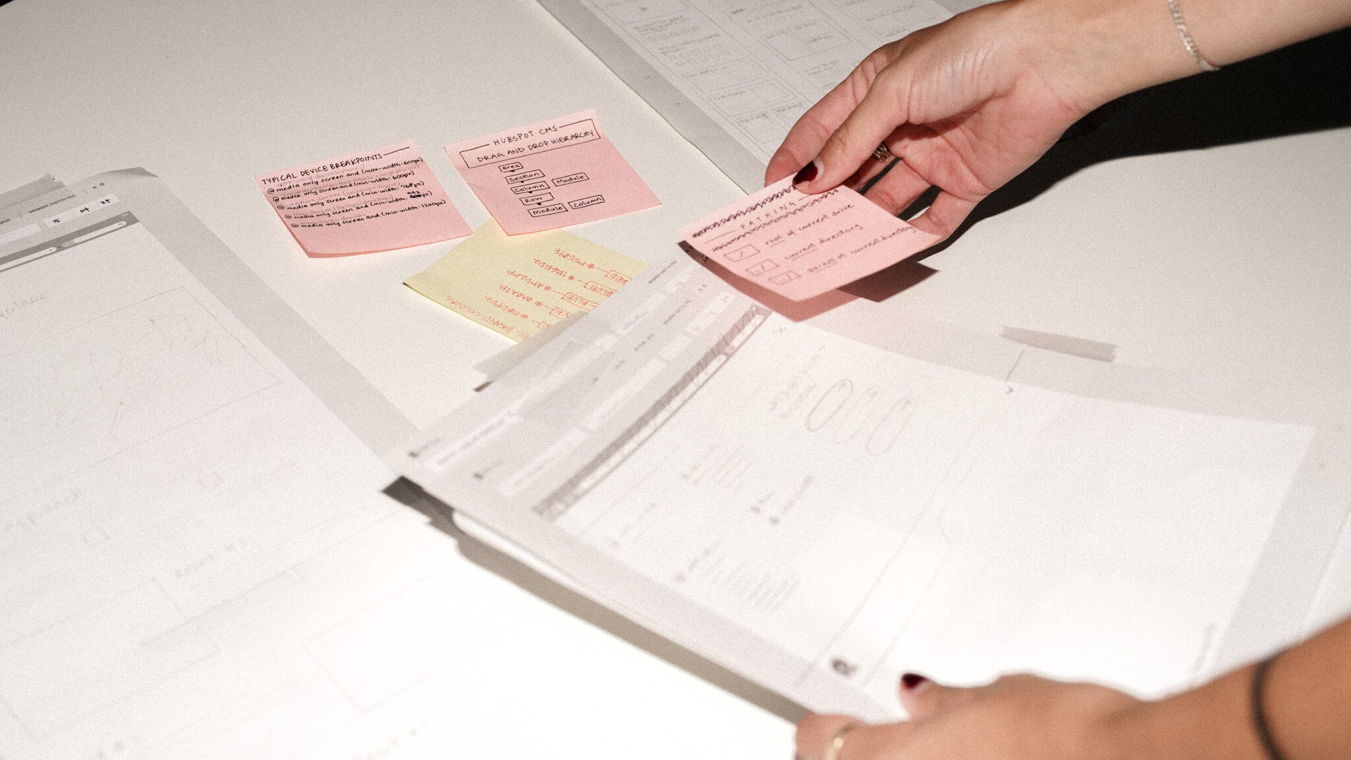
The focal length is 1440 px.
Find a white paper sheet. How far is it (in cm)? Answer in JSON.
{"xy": [862, 498], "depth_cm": 43.1}
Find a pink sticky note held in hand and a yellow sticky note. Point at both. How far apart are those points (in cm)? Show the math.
Pink sticky note held in hand: pixel (804, 239), depth ≈ 50.3 cm
Yellow sticky note: pixel (523, 278), depth ≈ 51.8 cm
Gap across the image ≈ 10.0 cm
Depth gap = 51.8 - 50.3 = 1.5 cm
Total distance = √(gap across the image² + depth gap²) = √(10.0² + 1.5²) = 10.1 cm
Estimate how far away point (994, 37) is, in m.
0.526
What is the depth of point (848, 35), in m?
0.645
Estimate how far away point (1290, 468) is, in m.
0.430
